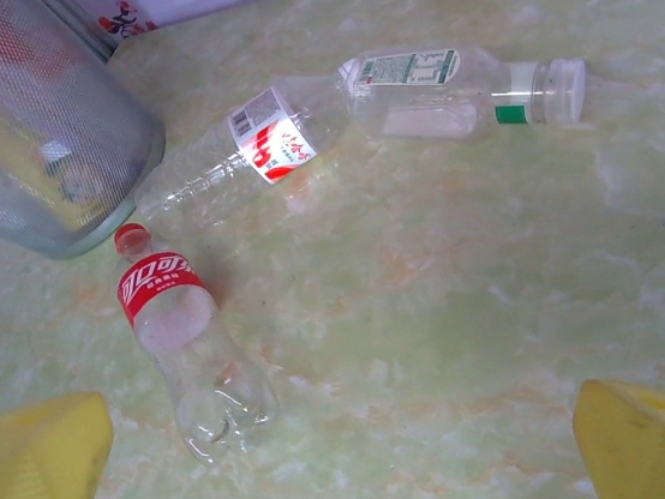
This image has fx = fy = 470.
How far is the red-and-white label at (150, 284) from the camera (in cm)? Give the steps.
Physical span ≈ 5.7 cm
Endpoints: (120, 301), (189, 264)
Apparent span = √((189 - 120)² + (301 - 264)²) = 78 px
Depth = focal length · physical span / apparent span = 470 · 5.7 / 78 = 34.3 cm
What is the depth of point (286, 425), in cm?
30.7
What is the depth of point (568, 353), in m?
0.252
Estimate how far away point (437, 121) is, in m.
0.346
